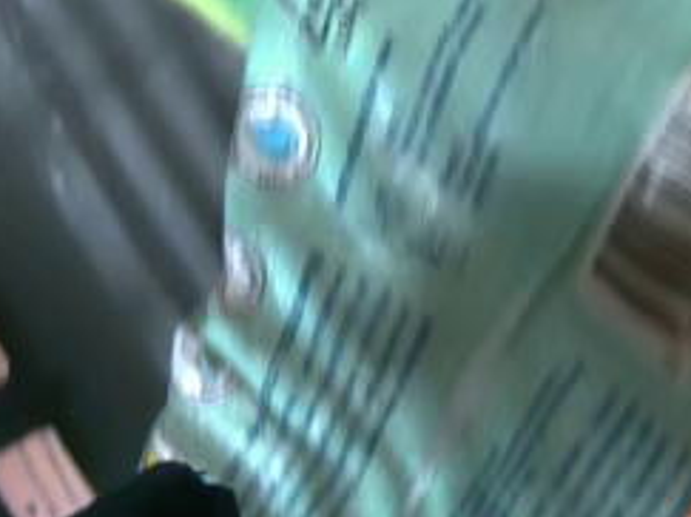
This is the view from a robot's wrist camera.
1. Find the distance between point (373, 234) and the camera. Roughly is fine.
approximately 11 cm
2. Say how far point (373, 234) is from point (44, 205). Roughly is fine.
approximately 8 cm
3. So how far away from us is point (257, 217) in this picture? Roughly is fine.
approximately 12 cm
4. What's the depth of point (641, 169) in this frame? Roughly is fine.
approximately 9 cm
5. Any idea how far point (641, 169) is from point (257, 217)? Roughly is fine.
approximately 5 cm
6. What's the camera's distance to point (78, 382)? Roughly is fine.
approximately 16 cm
7. Give me the direct distance from point (78, 382) to point (29, 120). Roughly is fine.
approximately 4 cm
8. Which sits further from the lens, point (570, 350) or point (44, 205)?
point (44, 205)
